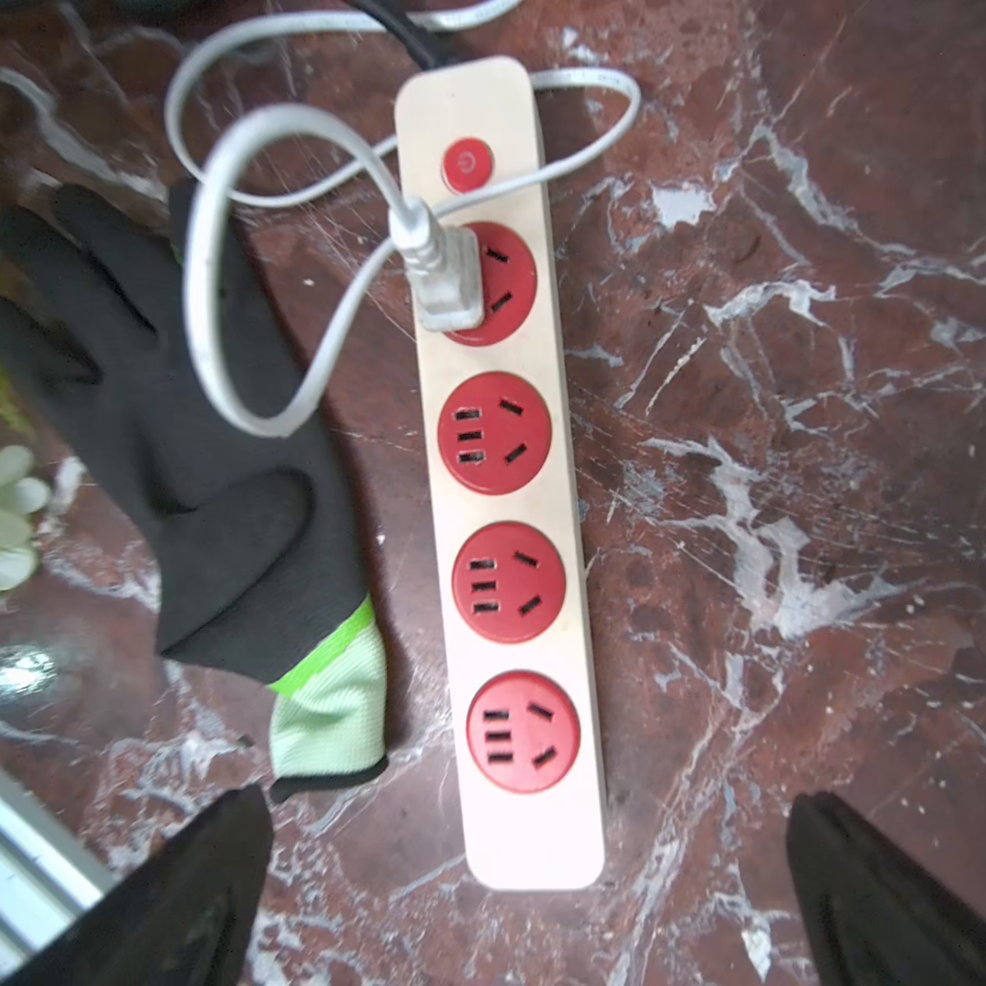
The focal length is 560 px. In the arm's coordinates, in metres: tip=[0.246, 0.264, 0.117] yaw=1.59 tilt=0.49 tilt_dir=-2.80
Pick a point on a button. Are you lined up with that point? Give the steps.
Button: at (466, 166)
Where the gripper would land: (569, 668)
Error right in the picture ≈ -0.034 m
Error up in the picture ≈ 0.149 m
Picture right, in the arm's axes = (cos(yaw), sin(yaw)) = (cos(1.59), sin(1.59)) = (-0.019, 1.000)
Picture up, in the arm's axes = (-sin(yaw), cos(yaw)) = (-1.000, -0.019)
Move = error right · picture right + error up · picture up = -0.034 · (-0.019, 1.000) + 0.149 · (-1.000, -0.019) = (-0.148, -0.037) m
Goal = tip + move = (0.246, 0.264) + (-0.148, -0.037) = (0.098, 0.227) m
Length of the move = √((-0.148)² + (-0.037)²) = 0.153 m
Lined up (within 0.02 m)? 0.153 ≥ 0.02, so no
